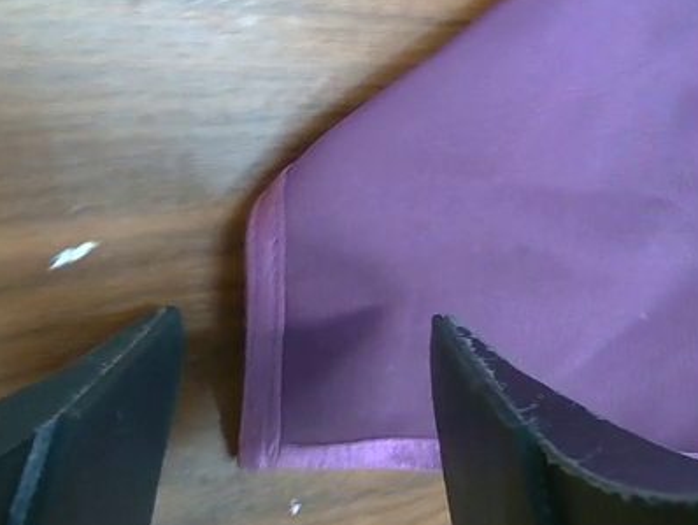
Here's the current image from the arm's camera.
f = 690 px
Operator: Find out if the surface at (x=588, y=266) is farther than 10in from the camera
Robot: No.
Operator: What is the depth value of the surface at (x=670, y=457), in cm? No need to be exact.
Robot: Approximately 8cm.
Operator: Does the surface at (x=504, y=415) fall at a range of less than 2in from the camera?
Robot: No.
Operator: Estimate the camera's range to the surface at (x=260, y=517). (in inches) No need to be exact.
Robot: Approximately 7in.
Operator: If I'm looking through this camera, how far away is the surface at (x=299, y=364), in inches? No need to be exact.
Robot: Approximately 6in.
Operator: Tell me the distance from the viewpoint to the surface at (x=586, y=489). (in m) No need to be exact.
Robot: Approximately 0.06m.
